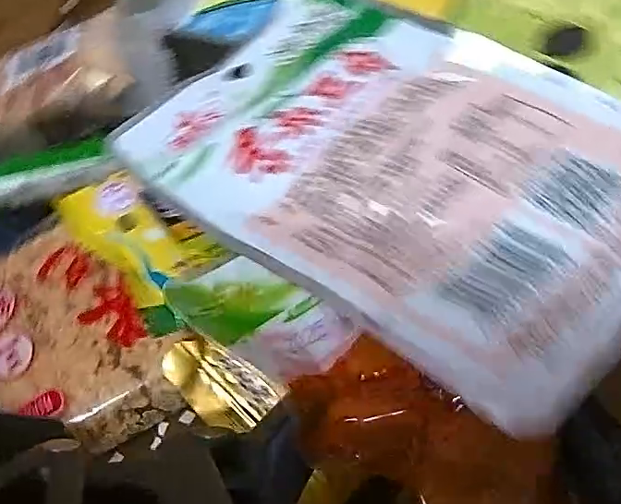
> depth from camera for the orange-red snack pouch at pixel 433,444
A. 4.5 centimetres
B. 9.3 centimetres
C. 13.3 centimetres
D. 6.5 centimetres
C. 13.3 centimetres
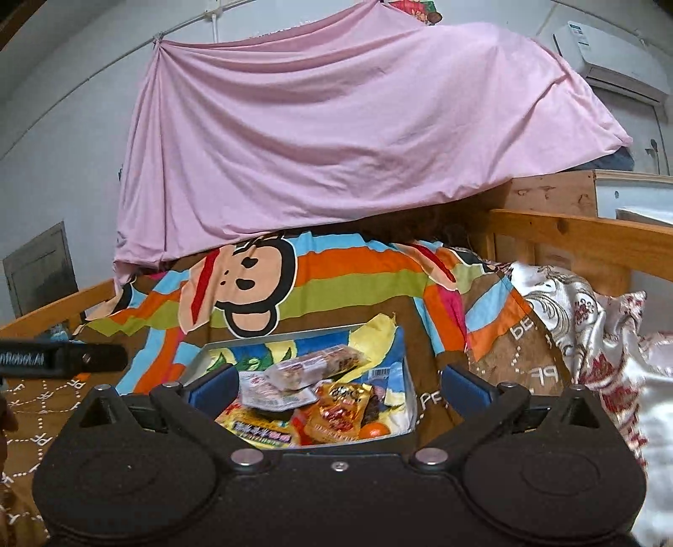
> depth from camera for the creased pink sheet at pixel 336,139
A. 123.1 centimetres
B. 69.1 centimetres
B. 69.1 centimetres
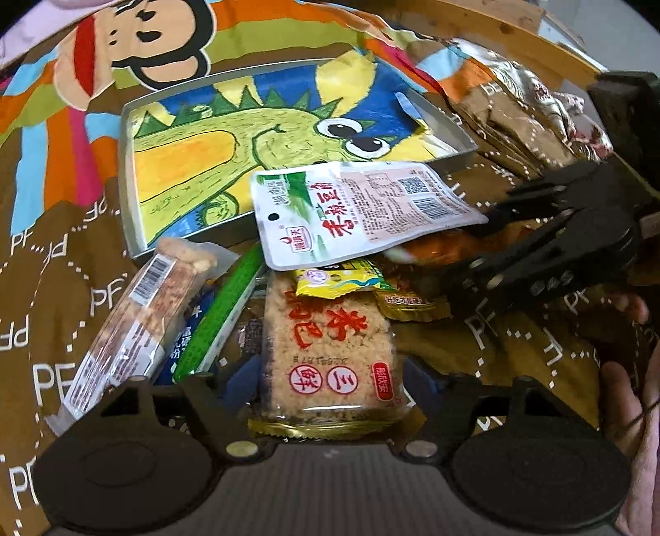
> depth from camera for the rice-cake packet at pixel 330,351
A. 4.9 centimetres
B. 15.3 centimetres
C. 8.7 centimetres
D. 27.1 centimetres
B. 15.3 centimetres
